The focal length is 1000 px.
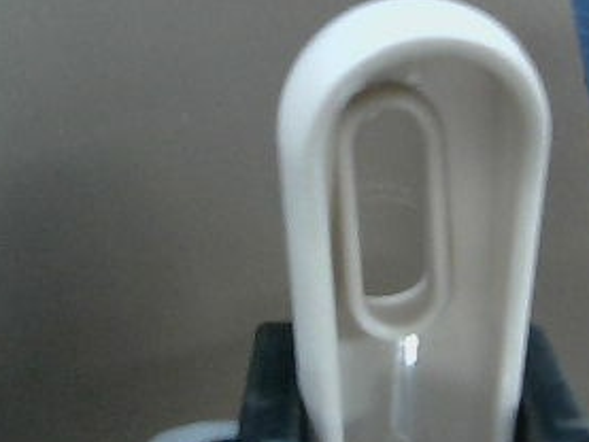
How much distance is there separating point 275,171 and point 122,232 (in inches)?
1.40

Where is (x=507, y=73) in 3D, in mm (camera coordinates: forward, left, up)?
(119, -26, 18)

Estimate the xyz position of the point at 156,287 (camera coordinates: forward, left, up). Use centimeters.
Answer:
(22.0, 3.0, -1.4)

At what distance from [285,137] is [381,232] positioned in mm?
97

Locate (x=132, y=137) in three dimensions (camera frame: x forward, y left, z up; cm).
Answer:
(21.1, 3.4, 1.8)

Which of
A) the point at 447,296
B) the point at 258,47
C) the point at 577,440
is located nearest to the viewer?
the point at 577,440

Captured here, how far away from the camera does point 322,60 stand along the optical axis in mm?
116

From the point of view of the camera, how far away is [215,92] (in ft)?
0.687

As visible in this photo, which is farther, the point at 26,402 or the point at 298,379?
the point at 26,402

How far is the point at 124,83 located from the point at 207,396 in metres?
0.072

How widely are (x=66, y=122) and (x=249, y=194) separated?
0.041 metres

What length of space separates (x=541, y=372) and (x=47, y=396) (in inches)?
4.96

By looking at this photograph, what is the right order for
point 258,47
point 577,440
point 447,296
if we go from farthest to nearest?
1. point 258,47
2. point 447,296
3. point 577,440

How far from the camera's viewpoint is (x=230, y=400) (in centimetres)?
22.7

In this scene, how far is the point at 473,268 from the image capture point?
0.137 m

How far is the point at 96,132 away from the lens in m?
0.211

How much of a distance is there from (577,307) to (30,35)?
132 mm

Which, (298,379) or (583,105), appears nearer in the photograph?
(298,379)

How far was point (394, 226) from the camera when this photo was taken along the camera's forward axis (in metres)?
0.213

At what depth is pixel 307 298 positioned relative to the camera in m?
0.128

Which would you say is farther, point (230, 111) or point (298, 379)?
point (230, 111)

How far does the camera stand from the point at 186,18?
20.5 cm

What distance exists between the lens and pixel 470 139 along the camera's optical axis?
0.129 m
